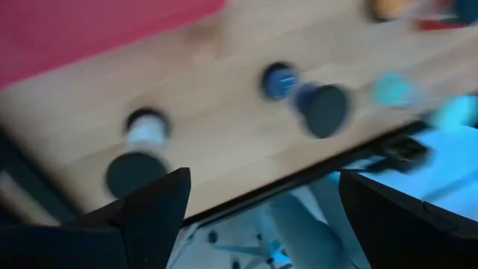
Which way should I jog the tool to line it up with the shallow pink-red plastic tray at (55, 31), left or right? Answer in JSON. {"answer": "left"}
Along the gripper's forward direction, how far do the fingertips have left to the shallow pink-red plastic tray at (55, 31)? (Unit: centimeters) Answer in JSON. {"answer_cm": 12.3}
